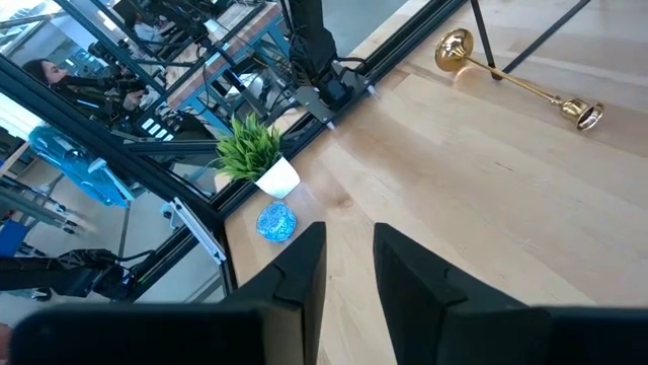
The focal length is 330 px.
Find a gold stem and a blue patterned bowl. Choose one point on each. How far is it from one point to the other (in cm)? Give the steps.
Gold stem: pixel (496, 71), depth: about 46.6 cm
Blue patterned bowl: pixel (277, 219), depth: about 51.5 cm
Gap in the image plane: about 38.4 cm
Depth gap = 51.5 - 46.6 = 4.9 cm
Total distance = sqrt(gap in the image plane^2 + depth gap^2) = sqrt(38.4^2 + 4.9^2) = 38.7 cm
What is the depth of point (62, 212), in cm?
428.3
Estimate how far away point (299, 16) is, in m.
0.515
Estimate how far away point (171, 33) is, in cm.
214.2
